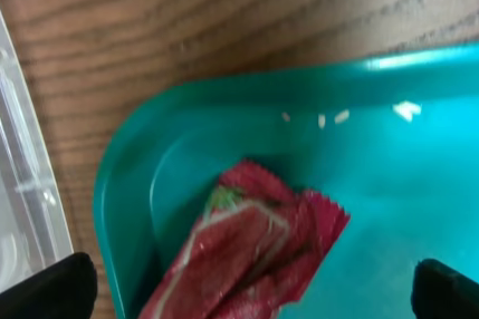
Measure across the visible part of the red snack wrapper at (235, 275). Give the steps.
Real size ≈ 3.6 cm
Edge pixels: (185, 245), (284, 304)
Size in pixels = √((284 − 185)² + (304 − 245)²) = 115 px
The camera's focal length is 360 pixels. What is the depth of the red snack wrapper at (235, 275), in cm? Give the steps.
Depth = focal length × real size ÷ size in pixels = 360 × 3.6 ÷ 115 = 11.3 cm
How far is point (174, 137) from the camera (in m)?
0.12
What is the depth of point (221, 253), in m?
0.12
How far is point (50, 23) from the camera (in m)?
0.13
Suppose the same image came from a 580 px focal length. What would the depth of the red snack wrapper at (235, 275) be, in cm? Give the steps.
Depth = focal length × real size ÷ size in pixels = 580 × 3.6 ÷ 115 = 18.2 cm
